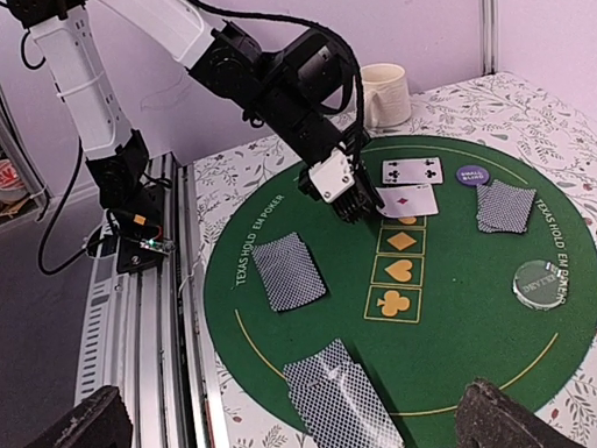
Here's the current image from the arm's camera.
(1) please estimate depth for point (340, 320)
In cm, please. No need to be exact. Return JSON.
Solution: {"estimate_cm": 40}
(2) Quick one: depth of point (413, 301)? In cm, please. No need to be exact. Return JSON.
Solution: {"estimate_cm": 39}
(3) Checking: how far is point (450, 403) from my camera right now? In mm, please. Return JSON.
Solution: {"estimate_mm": 305}
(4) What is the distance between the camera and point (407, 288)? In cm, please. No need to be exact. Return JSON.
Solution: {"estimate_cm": 41}
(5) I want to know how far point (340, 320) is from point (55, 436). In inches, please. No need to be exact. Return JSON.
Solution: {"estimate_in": 14}
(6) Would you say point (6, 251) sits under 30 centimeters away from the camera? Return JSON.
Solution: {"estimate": false}
